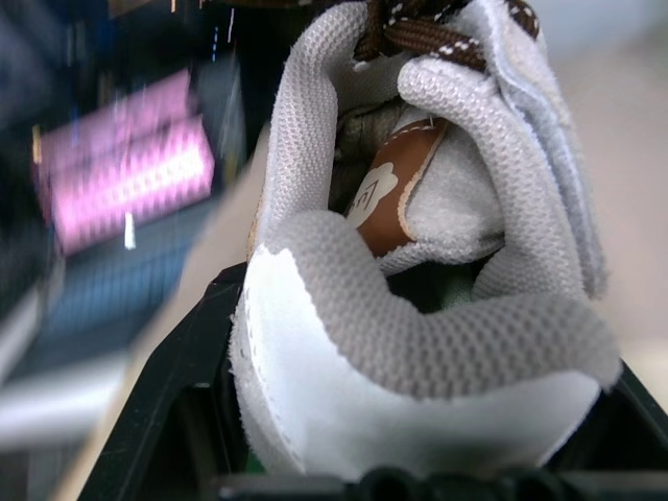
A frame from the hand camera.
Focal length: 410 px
Input: I need to know which is nearer the camera, pixel 213,143 or pixel 342,16.
Output: Pixel 342,16
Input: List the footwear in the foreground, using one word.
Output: Shoe
Input: Pixel 381,142 closer than 8in to the lens?
Output: Yes
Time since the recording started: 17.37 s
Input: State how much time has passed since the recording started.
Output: 17.37 s
Input: Depth-wise, which is further back, pixel 206,263 or the shoe seen at 418,261?
Output: Pixel 206,263
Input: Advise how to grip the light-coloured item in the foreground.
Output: Grip its padded rim gently but firmly.
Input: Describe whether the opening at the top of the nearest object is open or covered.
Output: The opening is uncovered, so the inside can be seen.
